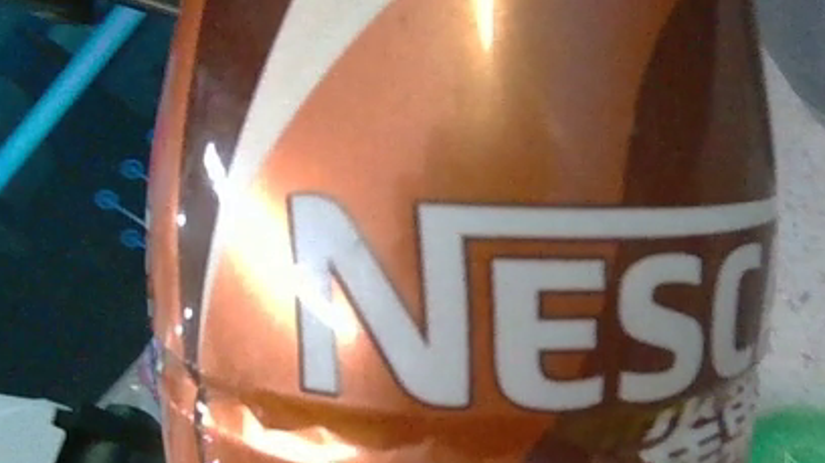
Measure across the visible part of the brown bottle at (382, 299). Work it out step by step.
Actual size ≈ 4.6 cm
Edges: (154, 299), (763, 299)
Size in pixels = 763 − 154 = 609 px
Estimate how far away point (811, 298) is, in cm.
34.6
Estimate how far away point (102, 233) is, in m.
0.70
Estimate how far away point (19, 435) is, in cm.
40.2
